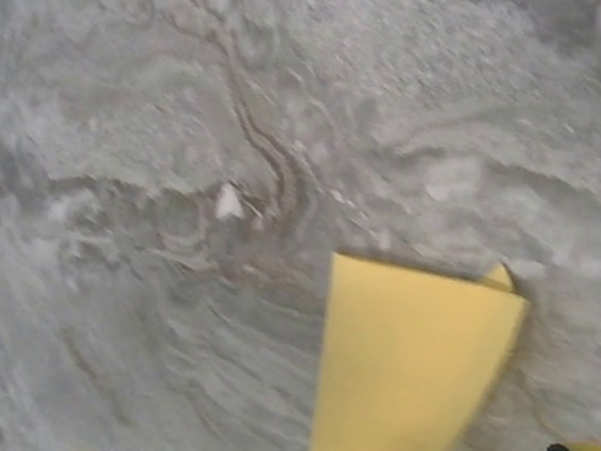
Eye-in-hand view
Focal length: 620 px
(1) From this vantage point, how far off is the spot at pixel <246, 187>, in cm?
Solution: About 30.4 cm.
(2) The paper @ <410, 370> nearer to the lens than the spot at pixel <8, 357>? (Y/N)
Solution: Y
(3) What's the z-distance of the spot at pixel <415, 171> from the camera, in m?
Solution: Roughly 0.226 m from the viewpoint.
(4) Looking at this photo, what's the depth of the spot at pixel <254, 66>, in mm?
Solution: Around 303 mm.
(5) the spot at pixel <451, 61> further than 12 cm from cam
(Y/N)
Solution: Y
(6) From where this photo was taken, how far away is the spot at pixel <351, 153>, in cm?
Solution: Around 25.1 cm.
